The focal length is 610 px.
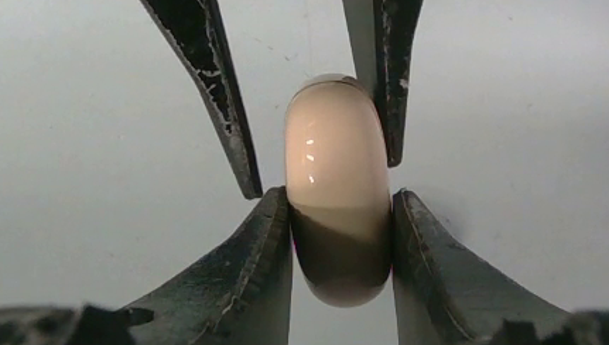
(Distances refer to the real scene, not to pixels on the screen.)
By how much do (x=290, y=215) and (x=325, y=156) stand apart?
0.016 metres

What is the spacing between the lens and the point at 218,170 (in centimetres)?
45.3

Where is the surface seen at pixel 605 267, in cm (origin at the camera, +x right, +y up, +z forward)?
(24.5, -7.8, 48.3)

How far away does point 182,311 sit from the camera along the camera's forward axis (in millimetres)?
77

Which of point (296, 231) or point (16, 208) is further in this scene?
point (16, 208)

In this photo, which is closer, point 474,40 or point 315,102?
point 315,102

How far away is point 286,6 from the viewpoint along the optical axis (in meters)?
0.474

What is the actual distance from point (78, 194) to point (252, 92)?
0.143m

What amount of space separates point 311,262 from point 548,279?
0.398m

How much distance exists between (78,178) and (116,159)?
2.9 cm

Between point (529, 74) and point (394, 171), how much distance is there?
0.145 metres

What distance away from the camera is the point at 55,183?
0.439m

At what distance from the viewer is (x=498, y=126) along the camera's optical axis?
1.591 ft

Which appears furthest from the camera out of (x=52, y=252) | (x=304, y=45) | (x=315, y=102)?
(x=304, y=45)

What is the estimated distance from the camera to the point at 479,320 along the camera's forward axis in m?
0.072

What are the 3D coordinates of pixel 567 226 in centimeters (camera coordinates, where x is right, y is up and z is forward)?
(21.4, -4.4, 48.3)

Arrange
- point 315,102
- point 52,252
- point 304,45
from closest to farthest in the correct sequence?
point 315,102, point 52,252, point 304,45

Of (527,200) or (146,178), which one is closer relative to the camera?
(146,178)

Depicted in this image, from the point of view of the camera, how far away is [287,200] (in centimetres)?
13.3

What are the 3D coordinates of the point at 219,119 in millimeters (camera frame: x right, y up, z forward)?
(-20, 13, 144)

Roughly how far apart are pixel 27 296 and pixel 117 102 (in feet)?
0.476

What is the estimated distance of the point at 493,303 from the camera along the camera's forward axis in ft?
0.258

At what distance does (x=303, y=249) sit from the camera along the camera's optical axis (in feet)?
0.439
